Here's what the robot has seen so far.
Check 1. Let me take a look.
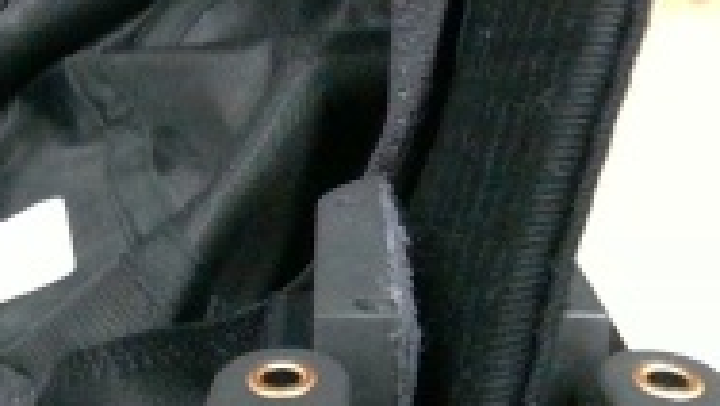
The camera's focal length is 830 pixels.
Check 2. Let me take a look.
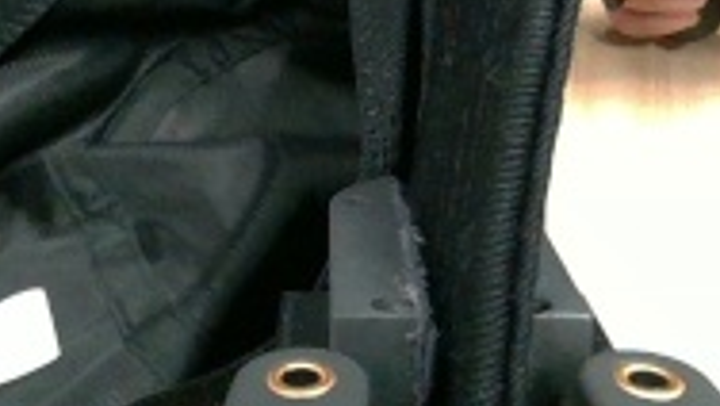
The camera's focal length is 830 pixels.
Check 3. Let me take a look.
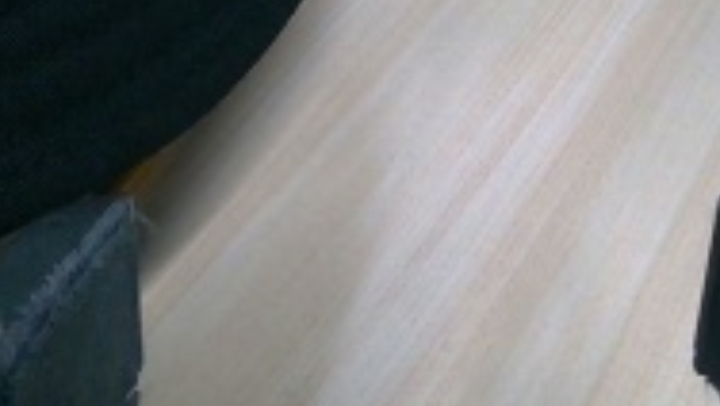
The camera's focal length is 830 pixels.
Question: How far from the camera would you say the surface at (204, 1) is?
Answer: around 145 millimeters

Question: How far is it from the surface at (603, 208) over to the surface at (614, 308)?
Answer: around 26 millimeters

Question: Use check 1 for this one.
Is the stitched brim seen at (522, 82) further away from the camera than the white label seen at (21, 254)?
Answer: no

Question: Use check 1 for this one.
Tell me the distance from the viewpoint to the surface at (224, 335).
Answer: around 201 millimeters

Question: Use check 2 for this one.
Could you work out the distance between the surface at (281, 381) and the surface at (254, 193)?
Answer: around 169 millimeters

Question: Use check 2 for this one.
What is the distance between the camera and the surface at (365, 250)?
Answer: around 96 millimeters

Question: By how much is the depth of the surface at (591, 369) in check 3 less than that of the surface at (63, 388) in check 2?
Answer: 51 millimeters

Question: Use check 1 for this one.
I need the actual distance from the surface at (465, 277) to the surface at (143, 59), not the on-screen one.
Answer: around 182 millimeters

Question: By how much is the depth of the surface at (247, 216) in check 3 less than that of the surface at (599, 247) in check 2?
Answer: 67 millimeters

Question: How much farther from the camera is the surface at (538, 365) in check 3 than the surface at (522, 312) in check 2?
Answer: 91 millimeters

